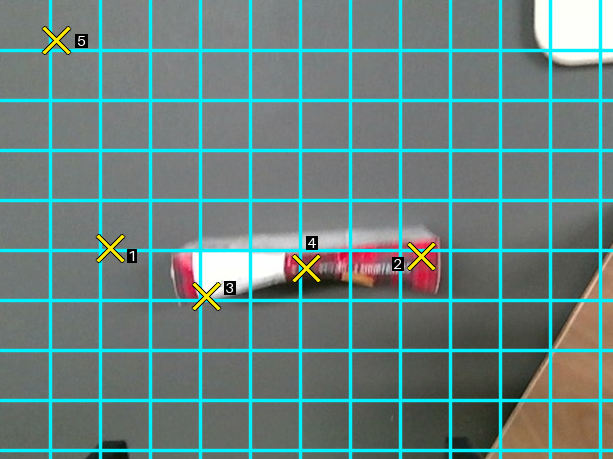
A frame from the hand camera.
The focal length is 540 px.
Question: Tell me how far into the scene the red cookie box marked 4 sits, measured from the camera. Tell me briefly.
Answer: Somewhere near 41.2 cm.

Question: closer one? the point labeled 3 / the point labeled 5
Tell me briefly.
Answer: The point labeled 3 is the nearer one.

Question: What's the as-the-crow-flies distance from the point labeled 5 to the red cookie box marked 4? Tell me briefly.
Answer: They're about 31.7 cm apart.

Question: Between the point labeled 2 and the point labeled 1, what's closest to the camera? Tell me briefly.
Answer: Closer: the point labeled 2

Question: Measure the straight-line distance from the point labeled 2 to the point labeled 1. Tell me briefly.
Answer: approx 30.7 cm

